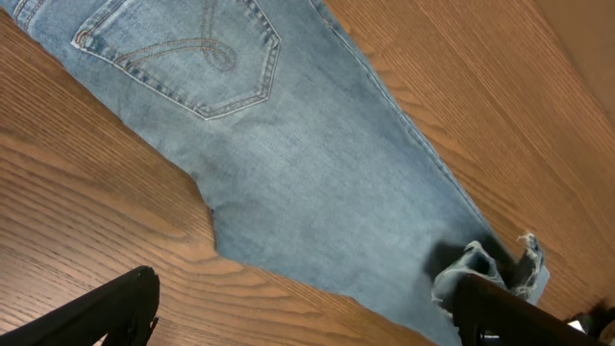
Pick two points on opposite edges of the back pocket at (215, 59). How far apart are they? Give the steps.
True size ≈ 15.3 cm
Edges: (105, 59), (276, 59)
Size in pixels = 276 - 105 = 171 px
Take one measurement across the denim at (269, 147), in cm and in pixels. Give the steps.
True size ≈ 23.9 cm
Edges: (206, 203), (368, 60)
Size in pixels = √((368 - 206)² + (203 - 60)²) = 216 px
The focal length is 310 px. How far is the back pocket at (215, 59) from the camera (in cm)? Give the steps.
Distance = focal length · true size / size in pixels = 310 · 15.3 / 171 = 27.7 cm
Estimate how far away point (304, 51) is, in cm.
33.3
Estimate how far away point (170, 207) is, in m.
0.297
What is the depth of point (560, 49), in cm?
48.9
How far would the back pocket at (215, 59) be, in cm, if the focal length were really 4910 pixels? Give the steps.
Distance = focal length · true size / size in pixels = 4910 · 15.3 / 171 = 439.3 cm
